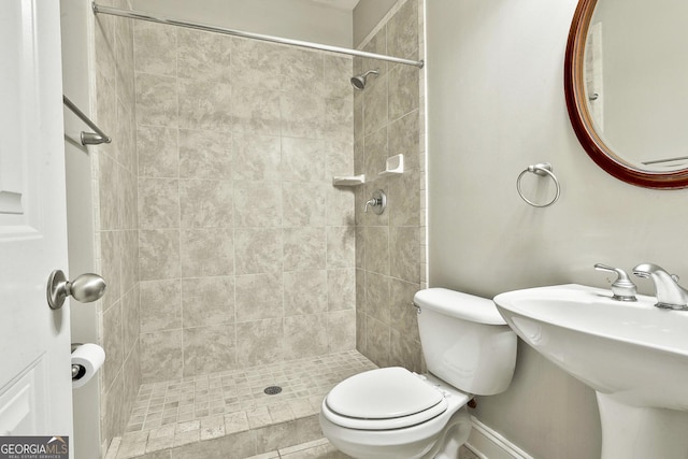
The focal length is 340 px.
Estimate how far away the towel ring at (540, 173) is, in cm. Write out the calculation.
Opposite edges: (538, 163), (538, 208)
Actual span ≈ 15.2 cm
Span in the image = 208 - 163 = 45 px
Depth = focal length * actual span / span in the image = 340 * 15.2 / 45 = 114.8 cm
